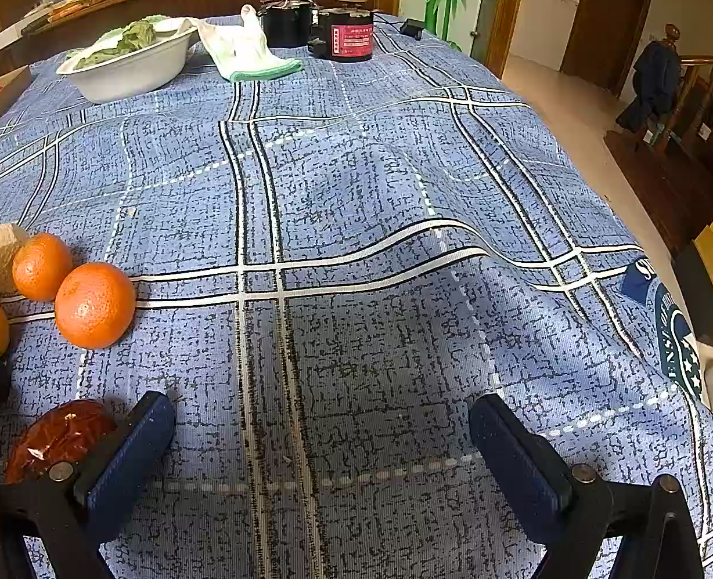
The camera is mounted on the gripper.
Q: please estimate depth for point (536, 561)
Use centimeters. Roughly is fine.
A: About 8 cm from the camera.
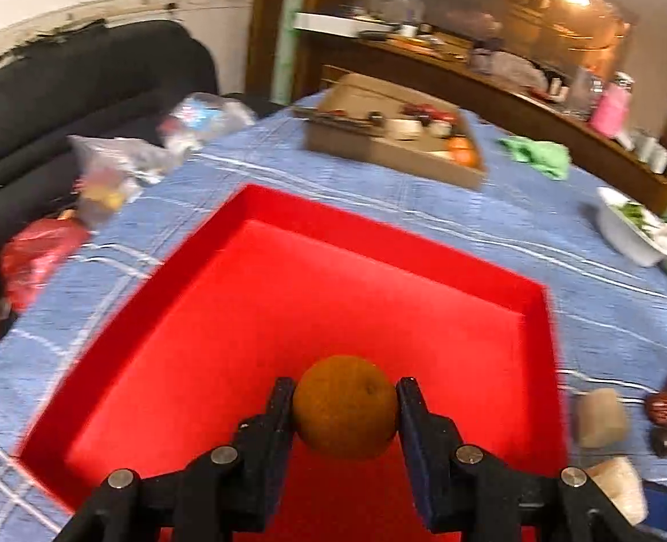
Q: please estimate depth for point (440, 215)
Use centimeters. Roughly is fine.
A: About 33 cm from the camera.
